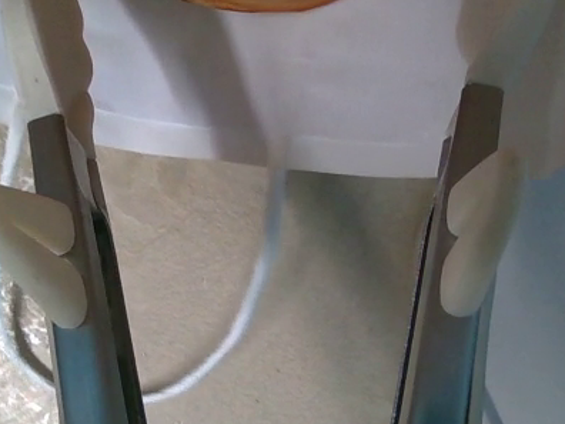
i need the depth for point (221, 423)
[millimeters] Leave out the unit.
188

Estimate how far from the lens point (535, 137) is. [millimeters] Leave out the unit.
199

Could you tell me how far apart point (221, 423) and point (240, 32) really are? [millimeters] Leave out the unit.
129

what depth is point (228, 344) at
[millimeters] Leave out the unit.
187

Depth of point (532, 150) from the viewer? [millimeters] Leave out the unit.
199

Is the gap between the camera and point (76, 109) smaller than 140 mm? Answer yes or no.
Yes

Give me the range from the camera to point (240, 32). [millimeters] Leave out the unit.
179

